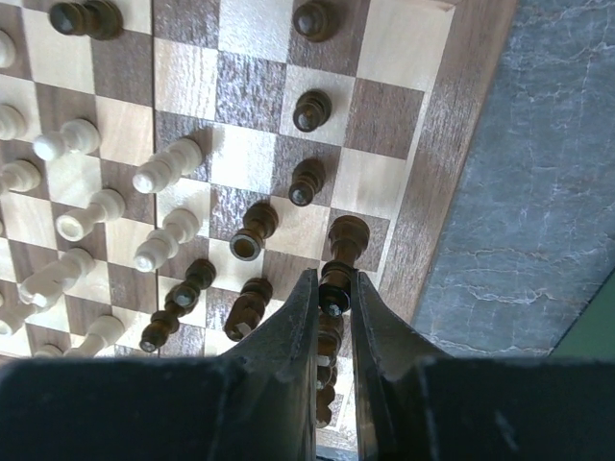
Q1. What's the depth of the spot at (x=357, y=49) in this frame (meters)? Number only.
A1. 0.168

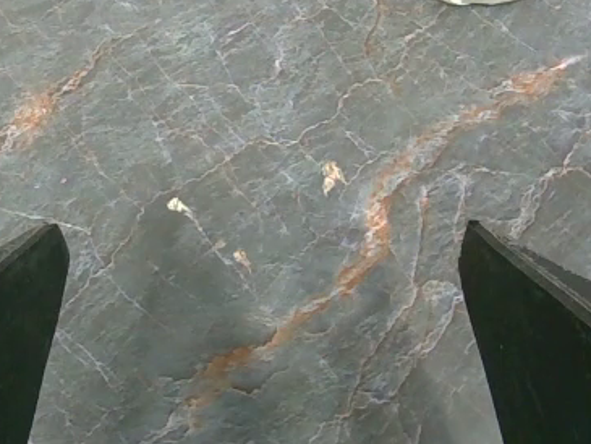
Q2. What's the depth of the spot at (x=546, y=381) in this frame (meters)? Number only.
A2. 0.109

